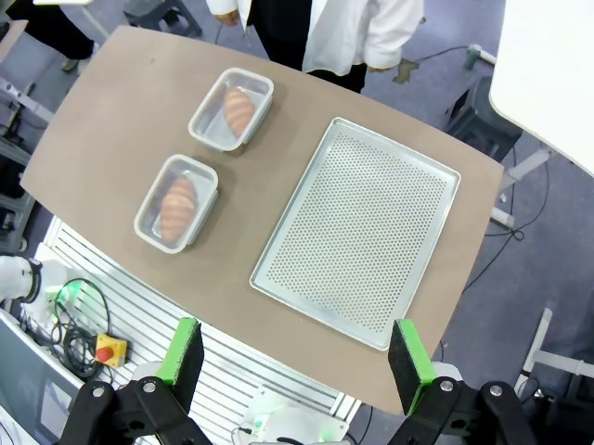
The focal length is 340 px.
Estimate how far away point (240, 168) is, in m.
0.715
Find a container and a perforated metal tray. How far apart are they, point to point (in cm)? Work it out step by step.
Container: at (180, 166), depth ≈ 69.2 cm
Perforated metal tray: at (345, 257), depth ≈ 66.5 cm
Difference in the image plane ≈ 39.9 cm
Depth difference = 69.2 - 66.5 = 2.7 cm
Distance = sqrt(difference in the image plane^2 + depth difference^2) = sqrt(39.9^2 + 2.7^2) = 40.0 cm
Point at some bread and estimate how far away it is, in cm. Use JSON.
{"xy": [178, 204], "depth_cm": 67.3}
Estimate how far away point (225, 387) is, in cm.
76.9
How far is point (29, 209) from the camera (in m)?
1.661
